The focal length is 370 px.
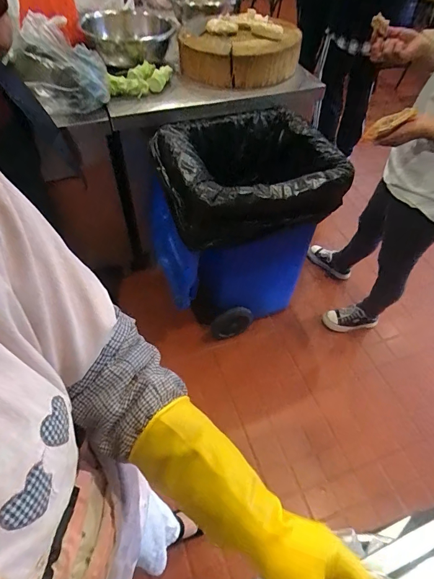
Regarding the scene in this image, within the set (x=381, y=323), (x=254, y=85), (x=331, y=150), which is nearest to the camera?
(x=331, y=150)

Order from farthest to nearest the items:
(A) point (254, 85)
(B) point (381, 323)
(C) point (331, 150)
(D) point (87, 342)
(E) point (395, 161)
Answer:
(B) point (381, 323) > (A) point (254, 85) > (C) point (331, 150) > (E) point (395, 161) > (D) point (87, 342)

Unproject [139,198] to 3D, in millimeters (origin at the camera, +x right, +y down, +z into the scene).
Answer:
(-292, -344, 1415)

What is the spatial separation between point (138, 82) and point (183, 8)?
71.0 centimetres

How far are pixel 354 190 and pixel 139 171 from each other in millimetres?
1370

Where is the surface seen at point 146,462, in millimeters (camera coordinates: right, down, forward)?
(-66, 161, 347)

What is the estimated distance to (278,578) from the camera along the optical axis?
0.29 m

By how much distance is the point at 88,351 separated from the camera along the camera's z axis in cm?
31.4

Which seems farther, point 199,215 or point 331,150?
point 331,150

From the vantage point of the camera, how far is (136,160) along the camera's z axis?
1322mm

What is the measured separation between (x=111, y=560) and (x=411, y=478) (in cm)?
117.4

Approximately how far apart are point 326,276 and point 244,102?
88.3 centimetres

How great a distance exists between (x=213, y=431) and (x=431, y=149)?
34.22 inches

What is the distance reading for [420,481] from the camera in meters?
1.19

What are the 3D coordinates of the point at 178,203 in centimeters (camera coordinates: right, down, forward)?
(-11.4, -25.4, 110.5)

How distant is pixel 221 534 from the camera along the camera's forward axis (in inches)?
12.27

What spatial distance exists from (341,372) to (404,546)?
3.502ft

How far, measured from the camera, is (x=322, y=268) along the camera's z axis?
1800 millimetres

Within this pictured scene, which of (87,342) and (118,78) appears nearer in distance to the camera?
(87,342)

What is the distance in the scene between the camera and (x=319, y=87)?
4.592 feet

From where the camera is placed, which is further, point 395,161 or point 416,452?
point 416,452

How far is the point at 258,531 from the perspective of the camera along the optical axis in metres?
0.30

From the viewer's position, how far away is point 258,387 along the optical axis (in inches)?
55.11
